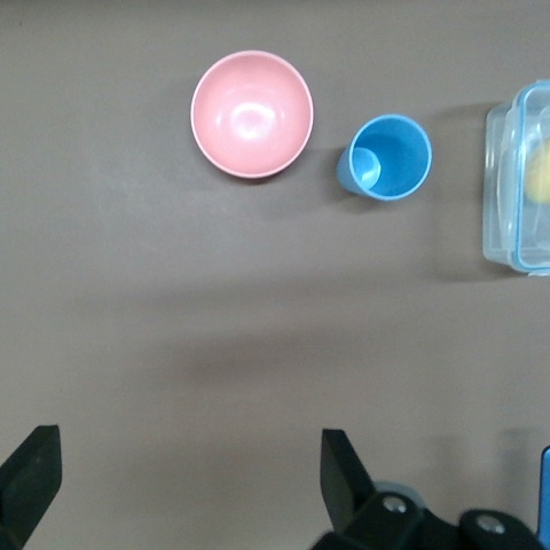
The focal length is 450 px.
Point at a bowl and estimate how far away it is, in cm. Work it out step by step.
Location: (252, 102)
Opposite edges: (223, 170), (280, 57)
Apparent size = √((280 − 223)² + (170 − 57)²) = 127 px
Real size ≈ 13.6 cm
Depth = focal length × real size ÷ apparent size = 450 × 13.6 ÷ 127 = 48.2 cm
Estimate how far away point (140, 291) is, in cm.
56.3
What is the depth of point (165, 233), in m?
0.555
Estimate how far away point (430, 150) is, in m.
0.441
